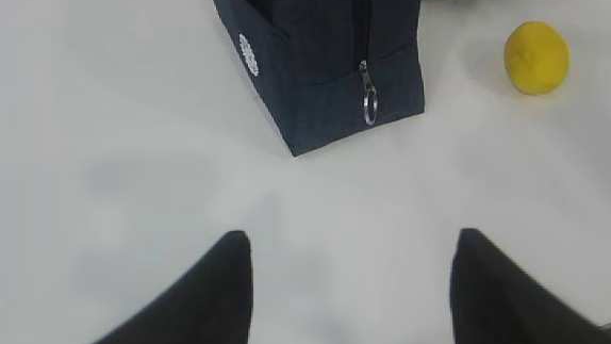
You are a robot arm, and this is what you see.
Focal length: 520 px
<question>Which way must the camera pan, left or right, for the lemon to arrive at the middle of the frame?</question>
<answer>right</answer>
<question>If I tell the robot to shift its gripper leftward in the camera frame, will that help it reach the lemon?</question>
<answer>no</answer>
